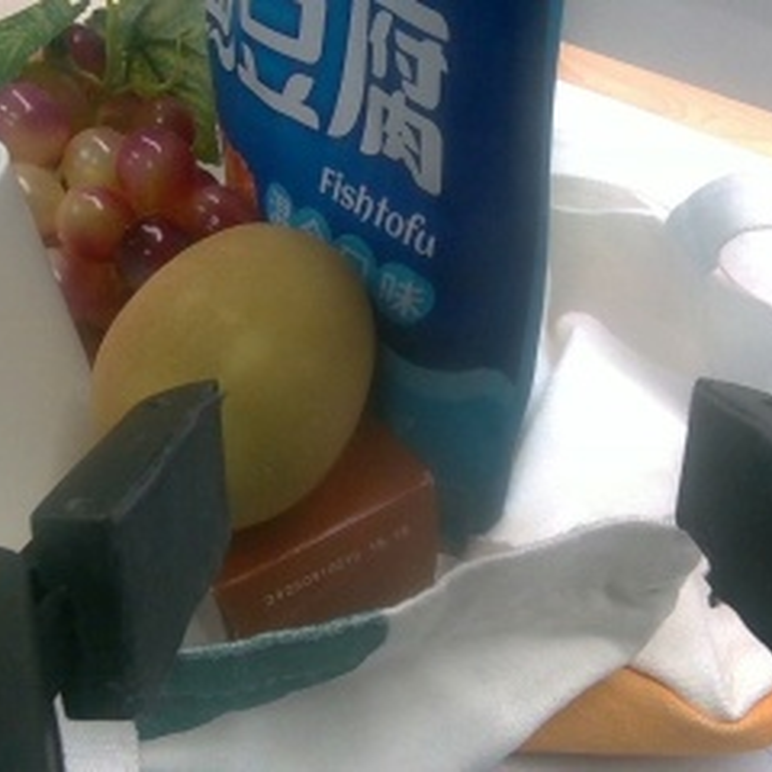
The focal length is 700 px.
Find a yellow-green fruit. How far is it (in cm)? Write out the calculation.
Pixel: (249, 316)
Opposite edges: (144, 284), (349, 434)
Span in the image = sqrt((349 - 144)^2 + (434 - 284)^2) = 254 px
Actual span: about 4.7 cm
Depth = focal length * actual span / span in the image = 700 * 4.7 / 254 = 13.0 cm
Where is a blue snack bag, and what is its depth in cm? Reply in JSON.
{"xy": [384, 94], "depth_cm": 13.9}
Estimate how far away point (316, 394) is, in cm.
12.7
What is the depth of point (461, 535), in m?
0.19
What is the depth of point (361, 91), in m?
0.15
